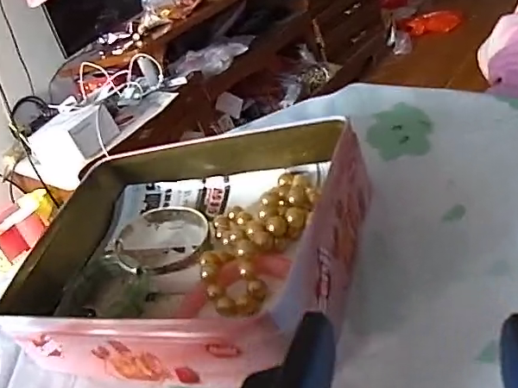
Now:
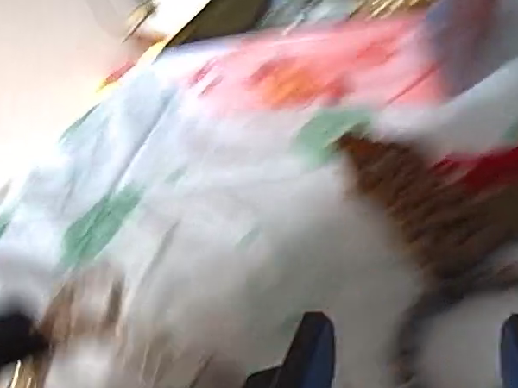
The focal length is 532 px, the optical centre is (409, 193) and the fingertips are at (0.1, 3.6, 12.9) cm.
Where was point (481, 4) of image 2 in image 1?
[347, 230]
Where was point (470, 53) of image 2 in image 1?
[338, 310]
